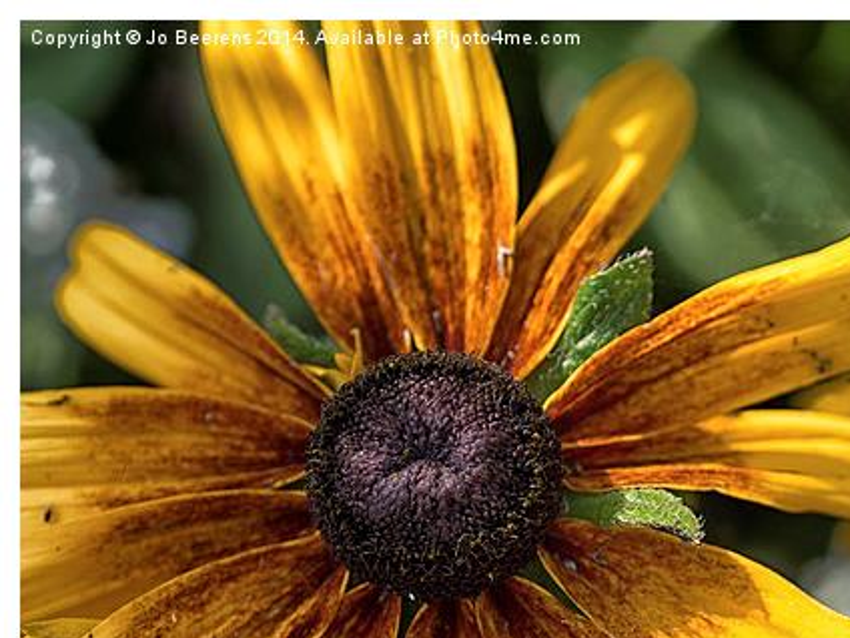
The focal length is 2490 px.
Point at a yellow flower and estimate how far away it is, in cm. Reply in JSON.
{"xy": [448, 514], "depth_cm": 19.1}
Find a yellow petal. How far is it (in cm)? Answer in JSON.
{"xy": [788, 328], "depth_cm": 19.6}
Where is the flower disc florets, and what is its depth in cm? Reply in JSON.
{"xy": [434, 474], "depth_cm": 19.1}
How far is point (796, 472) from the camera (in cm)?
19.7
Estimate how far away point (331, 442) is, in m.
0.194
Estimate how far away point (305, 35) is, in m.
0.198
